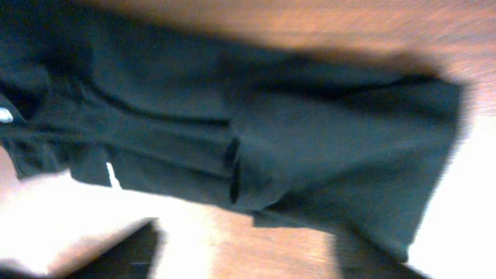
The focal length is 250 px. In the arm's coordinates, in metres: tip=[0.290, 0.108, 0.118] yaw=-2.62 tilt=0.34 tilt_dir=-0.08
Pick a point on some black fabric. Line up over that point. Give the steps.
Black fabric: at (266, 132)
Spot straight below the gripper: (283, 155)
Gap right in the image ≈ -0.013 m
Gap up in the image ≈ 0.017 m
Image right, in the arm's axes = (cos(yaw), sin(yaw)) = (cos(-2.62), sin(-2.62)) = (-0.867, -0.498)
Image up, in the arm's axes = (-sin(yaw), cos(yaw)) = (0.498, -0.867)
Move = gap right * image right + gap up * image up = -0.013 * (-0.867, -0.498) + 0.017 * (0.498, -0.867) = (0.020, -0.008) m
New position = tip + move = (0.290, 0.108) + (0.020, -0.008) = (0.310, 0.100) m
Length of the move = sqrt(0.020^2 + (-0.008)^2) = 0.022 m
Already lined up (within 0.02 m)? 0.022 >= 0.02, so no
